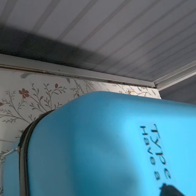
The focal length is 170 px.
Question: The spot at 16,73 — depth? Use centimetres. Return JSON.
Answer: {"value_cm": 31.0}

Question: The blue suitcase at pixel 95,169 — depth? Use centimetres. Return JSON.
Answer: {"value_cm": 12.4}

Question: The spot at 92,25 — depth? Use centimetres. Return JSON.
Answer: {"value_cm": 34.2}

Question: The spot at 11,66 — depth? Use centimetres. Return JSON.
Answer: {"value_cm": 31.9}

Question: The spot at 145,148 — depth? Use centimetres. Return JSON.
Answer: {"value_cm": 13.8}

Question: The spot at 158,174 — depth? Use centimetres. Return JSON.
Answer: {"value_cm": 13.5}

